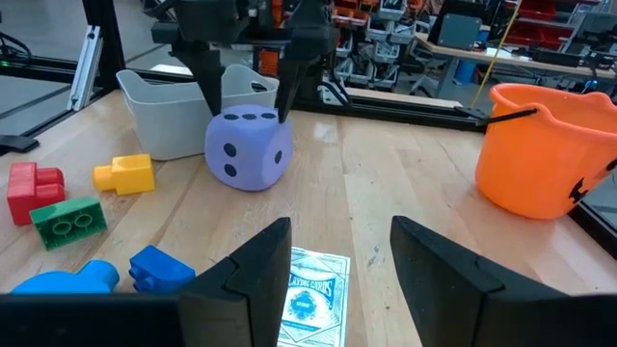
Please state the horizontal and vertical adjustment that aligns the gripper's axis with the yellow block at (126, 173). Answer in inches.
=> The gripper should go 8.1 in to the left and 2.3 in down.
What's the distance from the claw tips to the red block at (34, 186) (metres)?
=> The red block at (34, 186) is 0.322 m away.
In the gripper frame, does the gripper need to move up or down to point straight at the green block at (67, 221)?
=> In the gripper's own frame, the vertical direction toward the green block at (67, 221) is down.
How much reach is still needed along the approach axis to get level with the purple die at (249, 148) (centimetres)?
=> Roughly 23.0 cm.
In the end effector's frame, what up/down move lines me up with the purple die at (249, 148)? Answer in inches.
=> The TCP, moving up or down in gripper coordinates to center on the purple die at (249, 148), needs to go 1.4 in down.
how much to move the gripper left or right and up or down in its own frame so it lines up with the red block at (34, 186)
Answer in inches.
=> The alignment correction needed for the red block at (34, 186) in the gripper frame is 10.6 in to the left and 2.2 in down.
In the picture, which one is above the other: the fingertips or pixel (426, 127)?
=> Pixel (426, 127) appears above the fingertips in the picture.
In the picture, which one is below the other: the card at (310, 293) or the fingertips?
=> In the picture, the card at (310, 293) is below the fingertips.
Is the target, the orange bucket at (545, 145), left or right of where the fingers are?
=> Easy: right.
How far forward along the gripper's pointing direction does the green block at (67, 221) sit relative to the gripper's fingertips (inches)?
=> That'd be 5.6 in.
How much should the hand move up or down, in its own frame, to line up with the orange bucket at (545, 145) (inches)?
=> Go 1.1 in down.
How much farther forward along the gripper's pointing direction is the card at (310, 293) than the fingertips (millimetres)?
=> 99 mm.
